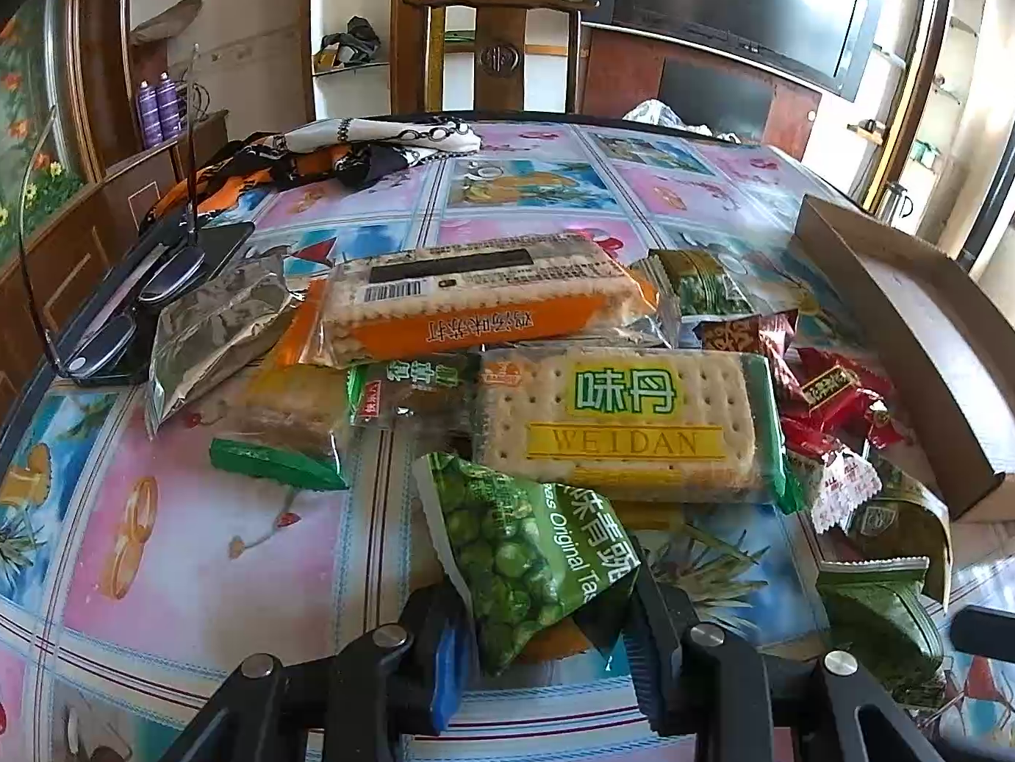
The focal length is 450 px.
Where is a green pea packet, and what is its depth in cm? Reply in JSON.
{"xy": [529, 554], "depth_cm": 9.0}
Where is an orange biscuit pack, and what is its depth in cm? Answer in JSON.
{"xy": [470, 304], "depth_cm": 13.6}
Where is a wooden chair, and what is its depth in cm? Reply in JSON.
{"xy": [500, 46], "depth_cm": 77.8}
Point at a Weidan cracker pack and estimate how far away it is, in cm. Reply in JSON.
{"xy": [625, 429], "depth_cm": 13.4}
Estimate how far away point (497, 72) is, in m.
0.818
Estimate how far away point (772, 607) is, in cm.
12.8
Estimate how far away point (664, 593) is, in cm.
9.2
